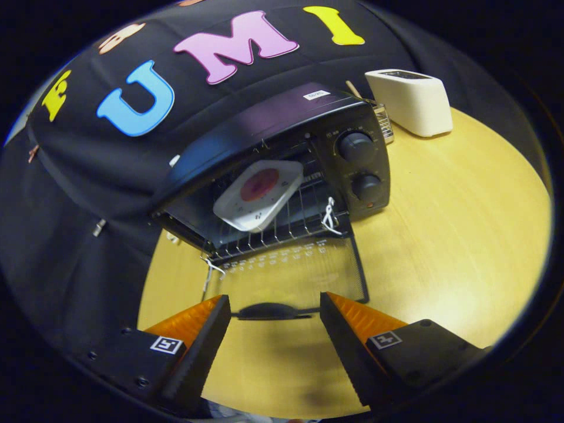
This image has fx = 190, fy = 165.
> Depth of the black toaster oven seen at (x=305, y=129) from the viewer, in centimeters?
about 16.2 cm
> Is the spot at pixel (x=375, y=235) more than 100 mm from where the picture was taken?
yes
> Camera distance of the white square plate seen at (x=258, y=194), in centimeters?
about 30.6 cm
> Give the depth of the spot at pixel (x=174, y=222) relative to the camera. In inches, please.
about 10.7 in
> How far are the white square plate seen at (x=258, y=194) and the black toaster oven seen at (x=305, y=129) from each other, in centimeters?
about 16.6 cm
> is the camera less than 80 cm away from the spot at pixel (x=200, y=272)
yes
